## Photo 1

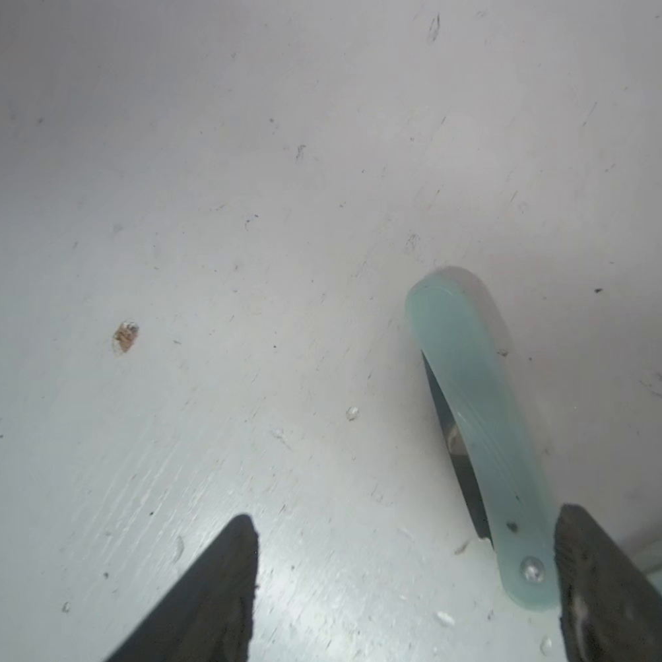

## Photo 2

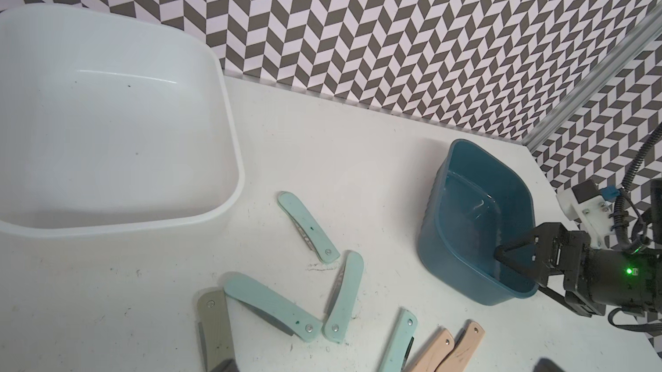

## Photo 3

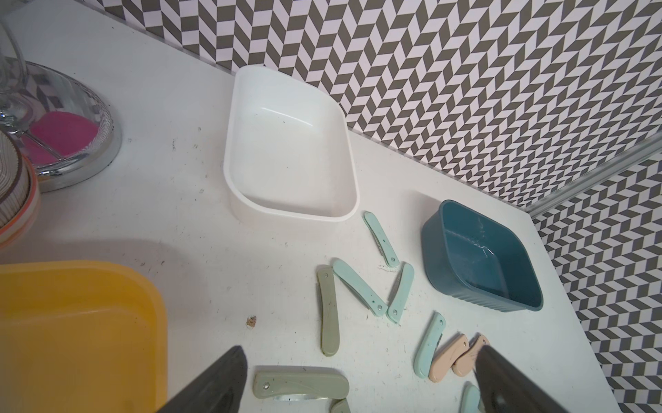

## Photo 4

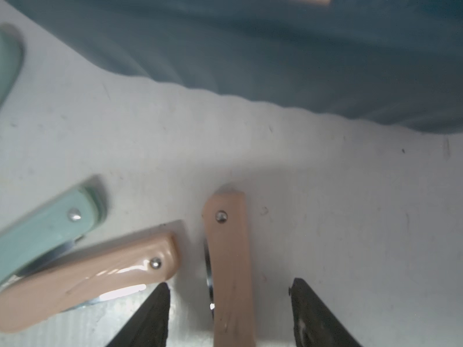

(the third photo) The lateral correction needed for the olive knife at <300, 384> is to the left.
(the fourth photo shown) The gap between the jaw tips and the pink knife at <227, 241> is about 2 cm.
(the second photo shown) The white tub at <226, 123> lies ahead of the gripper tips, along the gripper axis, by 24 cm.
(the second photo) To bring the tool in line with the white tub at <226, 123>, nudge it left.
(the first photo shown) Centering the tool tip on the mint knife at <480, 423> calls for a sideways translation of 3 cm right.
